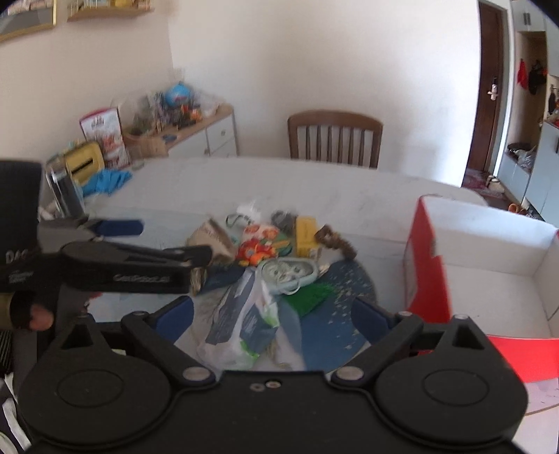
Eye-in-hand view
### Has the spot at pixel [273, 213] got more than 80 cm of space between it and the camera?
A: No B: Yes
A: No

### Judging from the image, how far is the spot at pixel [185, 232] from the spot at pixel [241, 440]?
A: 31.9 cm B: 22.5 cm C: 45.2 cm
C: 45.2 cm

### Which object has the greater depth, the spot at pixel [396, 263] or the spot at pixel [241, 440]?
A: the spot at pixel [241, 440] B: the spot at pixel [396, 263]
B: the spot at pixel [396, 263]

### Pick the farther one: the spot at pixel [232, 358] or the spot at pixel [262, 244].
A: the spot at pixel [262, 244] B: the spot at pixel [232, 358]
A: the spot at pixel [262, 244]

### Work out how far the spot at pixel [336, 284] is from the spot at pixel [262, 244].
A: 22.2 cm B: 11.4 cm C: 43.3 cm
B: 11.4 cm

